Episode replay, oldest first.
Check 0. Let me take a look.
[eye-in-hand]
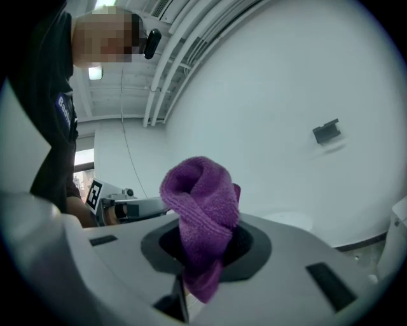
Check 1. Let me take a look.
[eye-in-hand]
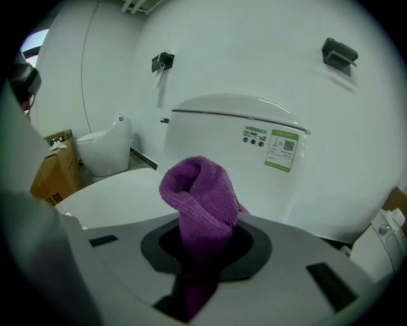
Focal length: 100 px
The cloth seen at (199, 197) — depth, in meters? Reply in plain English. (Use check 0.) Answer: About 0.07 m from the camera.
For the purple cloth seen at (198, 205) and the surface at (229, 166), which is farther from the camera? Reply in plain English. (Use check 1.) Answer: The more distant is the surface at (229, 166).
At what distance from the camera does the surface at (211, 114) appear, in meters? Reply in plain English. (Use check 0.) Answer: The surface at (211, 114) sits about 1.04 m away.
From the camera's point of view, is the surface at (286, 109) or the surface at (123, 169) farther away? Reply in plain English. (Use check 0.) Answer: The surface at (123, 169) is farther.
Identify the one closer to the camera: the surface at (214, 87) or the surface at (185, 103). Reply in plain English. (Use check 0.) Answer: The surface at (214, 87), I think.
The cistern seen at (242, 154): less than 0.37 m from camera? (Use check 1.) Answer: Yes.
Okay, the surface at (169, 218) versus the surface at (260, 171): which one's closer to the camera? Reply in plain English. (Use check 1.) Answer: The surface at (169, 218), I think.
